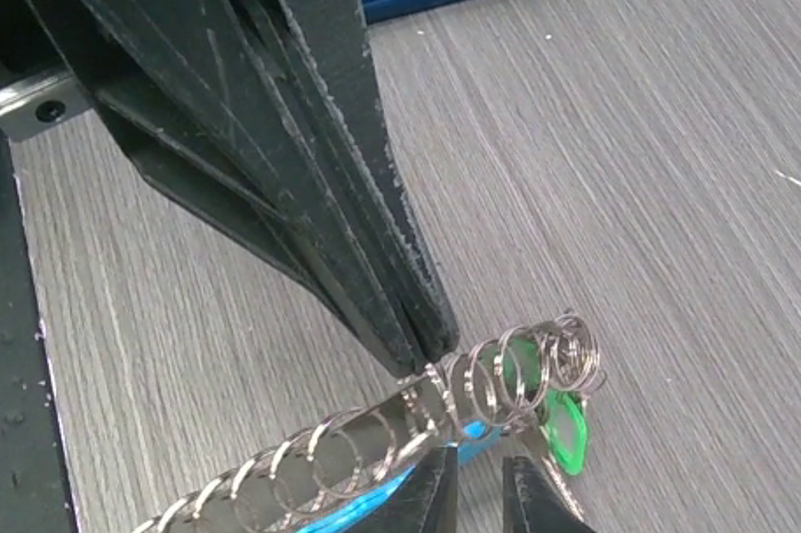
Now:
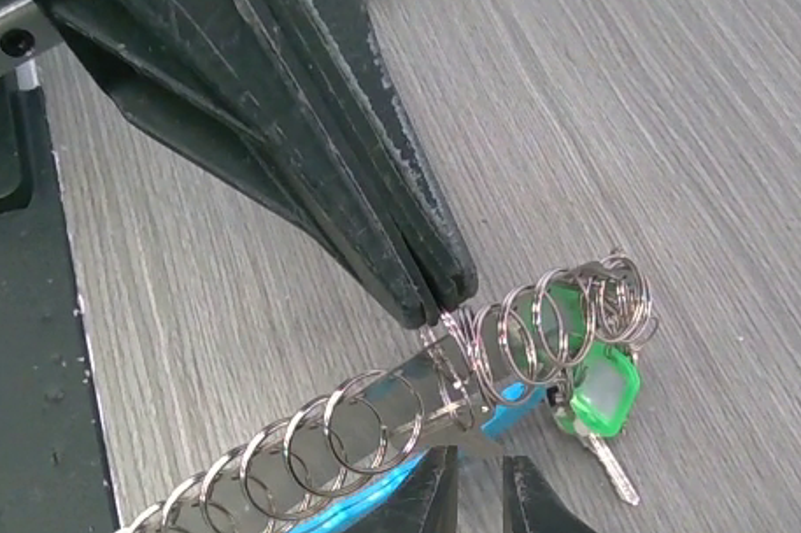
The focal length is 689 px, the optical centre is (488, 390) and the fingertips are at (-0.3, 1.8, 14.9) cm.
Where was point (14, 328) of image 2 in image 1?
out of view
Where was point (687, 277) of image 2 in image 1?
[623, 323]
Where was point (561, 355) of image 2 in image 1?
[518, 400]
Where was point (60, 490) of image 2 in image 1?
[20, 511]
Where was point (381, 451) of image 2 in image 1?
[355, 478]
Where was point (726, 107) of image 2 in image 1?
[659, 169]
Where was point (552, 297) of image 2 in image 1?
[513, 349]
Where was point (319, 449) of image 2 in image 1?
[302, 475]
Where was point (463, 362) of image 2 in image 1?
[440, 406]
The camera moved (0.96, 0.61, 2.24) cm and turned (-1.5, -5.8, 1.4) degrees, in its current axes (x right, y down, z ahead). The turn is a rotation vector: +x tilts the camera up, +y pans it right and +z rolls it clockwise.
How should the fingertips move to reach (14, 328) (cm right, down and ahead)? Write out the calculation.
Same point in image 1: out of view, so can't triangulate
Depth ≈ 28.0 cm
Right of the camera ≈ -19.5 cm
Down from the camera ≈ -2.5 cm
Offset = (right, down, depth) - fingertips = (-19.5, -2.5, 28.0) - (-0.3, 1.8, 14.9) = (-19.2, -4.3, 13.1) cm
Would closing now pinch that exact spot? no
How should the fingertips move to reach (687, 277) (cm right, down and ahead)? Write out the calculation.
Same point in image 1: (623, 323)
Lens distortion: small
Without the rotation = (623, 323) rotated by (1.5, 5.8, -1.4) degrees = (696, 299)
Shift in y = 299 - 277 = 22 px
Pixels from centre = 299 - 390 = -91 px
Depth = (focal length * move down - pixels from centre * move ahead) / shift = (689 * 0.61 - (-91) * 2.24) / 22 = (420.29 - (-203.84)) / 22 = 624.13 / 22 = 28.4 cm
Right of the camera = (x - centre x) * depth / focal length = (687 - 488) * 28.4 / 689 = 8.2 cm
Down from the camera = (y - centre y) * depth / focal length = (277 - 390) * 28.4 / 689 = -4.7 cm
Offset = (right, down, depth) - fingertips = (8.2, -4.7, 28.4) - (-0.3, 1.8, 14.9) = (8.5, -6.5, 13.5) cm
Would closing now pinch that exact spot? no
